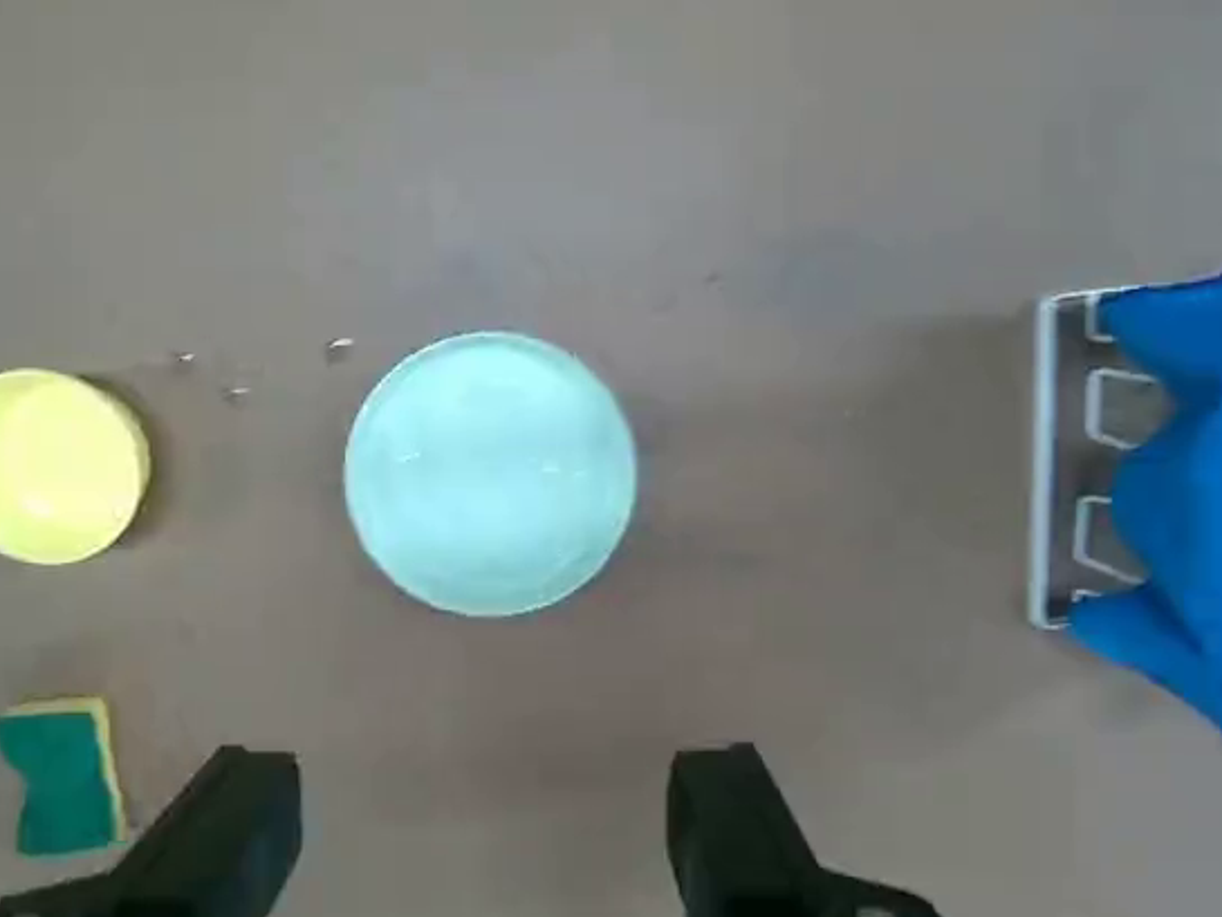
Input: width of the pale mint-green plate @ <489, 460> (m)?
Output: 0.184 meters
Input: The small yellow dish @ <41, 458> is how far from the camera (m)?
Output: 0.554 meters
